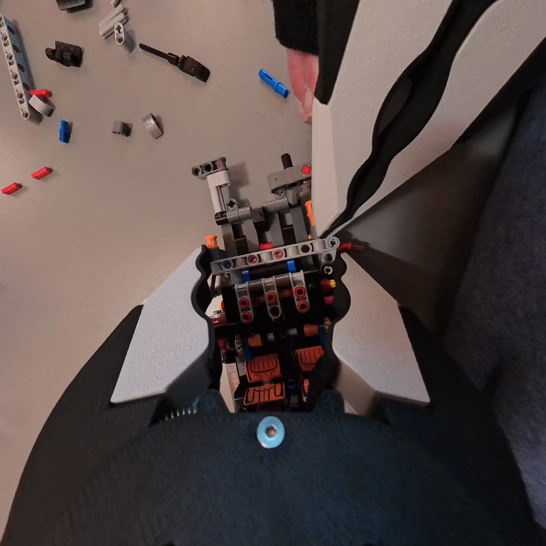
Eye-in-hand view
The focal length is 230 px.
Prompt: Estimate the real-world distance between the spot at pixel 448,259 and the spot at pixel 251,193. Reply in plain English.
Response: Best guess: 0.136 meters.

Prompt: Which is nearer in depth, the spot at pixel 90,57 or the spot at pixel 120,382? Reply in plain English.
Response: Going with the spot at pixel 120,382.

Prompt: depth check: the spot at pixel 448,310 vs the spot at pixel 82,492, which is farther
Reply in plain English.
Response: The spot at pixel 448,310 is farther.

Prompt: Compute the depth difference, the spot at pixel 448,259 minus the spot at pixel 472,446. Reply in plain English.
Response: Just about 0.095 meters.

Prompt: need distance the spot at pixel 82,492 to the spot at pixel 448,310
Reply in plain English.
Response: The distance is about 0.181 meters.

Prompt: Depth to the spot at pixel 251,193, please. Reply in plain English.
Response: Roughly 0.164 meters from the viewpoint.

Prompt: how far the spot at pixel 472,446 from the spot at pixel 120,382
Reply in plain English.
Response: About 0.087 meters, straight-line.

